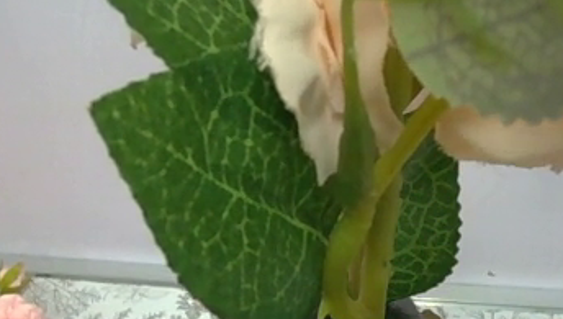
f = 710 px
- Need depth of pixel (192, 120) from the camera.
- The depth is 2.9 inches.
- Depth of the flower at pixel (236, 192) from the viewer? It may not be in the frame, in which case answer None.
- Depth: 3.1 inches.
